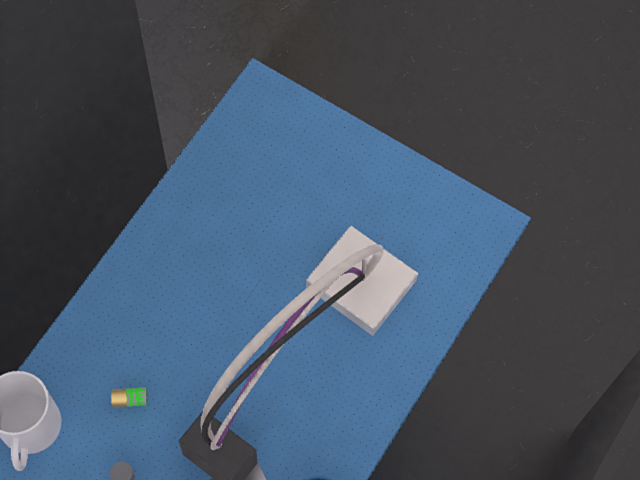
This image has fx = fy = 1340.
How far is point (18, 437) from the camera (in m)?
1.832
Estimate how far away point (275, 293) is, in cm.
202.2
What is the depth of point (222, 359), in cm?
198.1
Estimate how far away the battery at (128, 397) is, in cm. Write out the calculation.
Actual span ≈ 5.1 cm
Opposite edges: (111, 398), (147, 396)
Span in pixels = √((147 − 111)² + (398 − 396)²) = 36 px
Distance = focal length × actual span / span in pixels = 1340 × 5.1 / 36 = 189.8 cm
